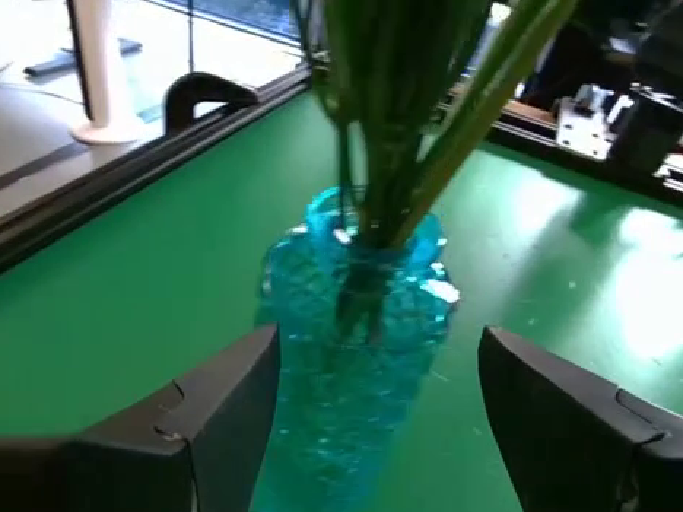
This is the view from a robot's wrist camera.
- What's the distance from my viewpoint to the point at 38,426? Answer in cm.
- 19.7cm
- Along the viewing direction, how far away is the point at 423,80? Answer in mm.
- 83mm
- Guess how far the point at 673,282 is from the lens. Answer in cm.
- 38.1cm
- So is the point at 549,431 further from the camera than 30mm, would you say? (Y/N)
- Y
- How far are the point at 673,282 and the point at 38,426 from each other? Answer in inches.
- 17.4in
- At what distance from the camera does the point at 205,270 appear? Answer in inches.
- 11.4in
